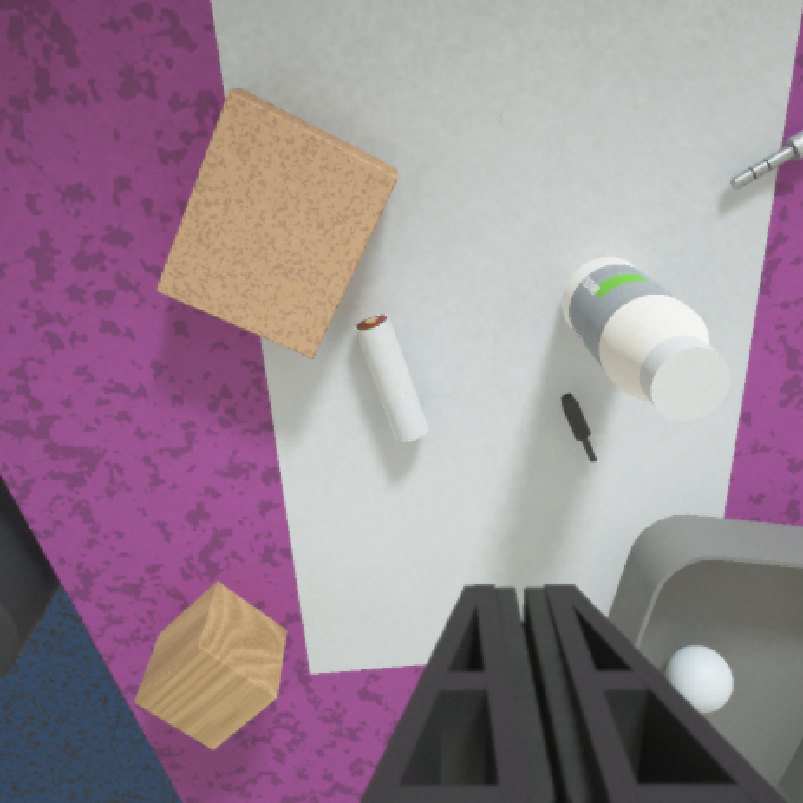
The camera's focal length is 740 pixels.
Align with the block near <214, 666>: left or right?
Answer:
Left, that's it.
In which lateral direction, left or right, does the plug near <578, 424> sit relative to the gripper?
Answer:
Right!
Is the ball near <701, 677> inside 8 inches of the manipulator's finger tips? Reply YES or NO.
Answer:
NO
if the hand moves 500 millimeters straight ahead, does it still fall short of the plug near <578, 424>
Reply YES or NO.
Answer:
NO
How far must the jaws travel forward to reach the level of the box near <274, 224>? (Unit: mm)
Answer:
Around 256 millimeters forward.
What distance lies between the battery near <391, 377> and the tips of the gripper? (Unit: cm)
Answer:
Looks like 29 centimeters.
